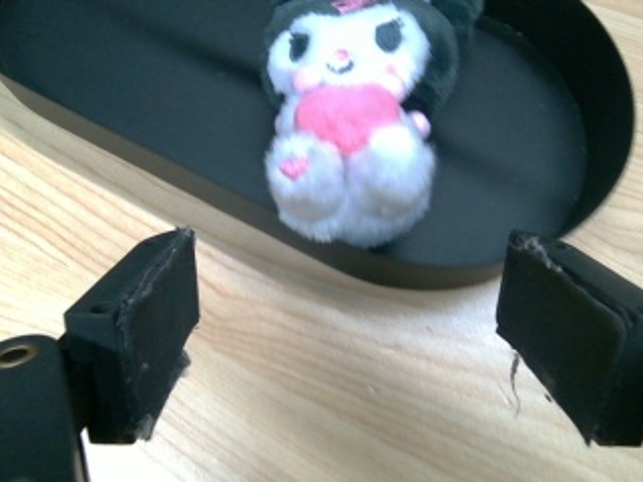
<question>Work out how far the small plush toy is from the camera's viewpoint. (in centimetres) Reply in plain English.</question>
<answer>About 12.9 centimeters from the camera.</answer>
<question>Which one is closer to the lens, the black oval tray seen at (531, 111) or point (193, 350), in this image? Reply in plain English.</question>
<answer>That would be point (193, 350).</answer>
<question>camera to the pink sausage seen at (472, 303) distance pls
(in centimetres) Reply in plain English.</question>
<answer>The camera can't see the pink sausage from here.</answer>
